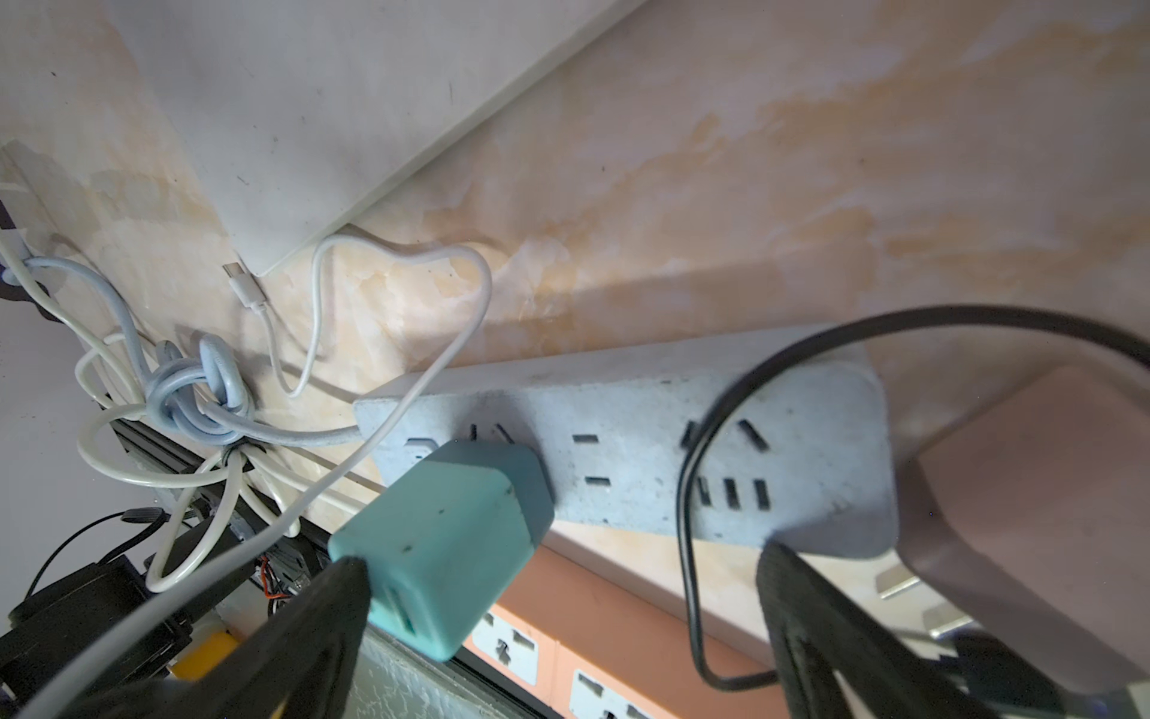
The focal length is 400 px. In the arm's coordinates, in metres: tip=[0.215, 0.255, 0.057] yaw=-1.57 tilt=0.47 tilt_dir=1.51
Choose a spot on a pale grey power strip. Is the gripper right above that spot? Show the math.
Pale grey power strip: pixel (796, 475)
Going straight down, the gripper lands at: (605, 507)
Error right in the picture ≈ 0.042 m
Error up in the picture ≈ 0.027 m
Picture right, in the arm's axes = (cos(yaw), sin(yaw)) = (cos(-1.57), sin(-1.57)) = (0.001, -1.000)
Picture up, in the arm's axes = (-sin(yaw), cos(yaw)) = (1.000, 0.001)
Move = error right × picture right + error up × picture up = 0.042 × (0.001, -1.000) + 0.027 × (1.000, 0.001) = (0.027, -0.042) m
New position = tip + move = (0.215, 0.255) + (0.027, -0.042) = (0.242, 0.213) m
Length of the move = √(0.027² + (-0.042)²) = 0.050 m
Lined up (within 0.02 m)? 0.050 ≥ 0.02, so no
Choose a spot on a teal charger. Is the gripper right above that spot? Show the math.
Teal charger: pixel (445, 537)
Going straight down, the gripper lands at: (605, 507)
Error right in the picture ≈ -0.027 m
Error up in the picture ≈ 0.010 m, after correcting for the viewing angle (in raw pixels, the point is below the landing spot)
Picture right, in the arm's axes = (cos(yaw), sin(yaw)) = (cos(-1.57), sin(-1.57)) = (0.001, -1.000)
Picture up, in the arm's axes = (-sin(yaw), cos(yaw)) = (1.000, 0.001)
Move = error right × picture right + error up × picture up = -0.027 × (0.001, -1.000) + 0.010 × (1.000, 0.001) = (0.010, 0.027) m
New position = tip + move = (0.215, 0.255) + (0.010, 0.027) = (0.225, 0.282) m
Length of the move = √(0.010² + 0.027²) = 0.029 m
Lined up (within 0.02 m)? 0.029 ≥ 0.02, so no
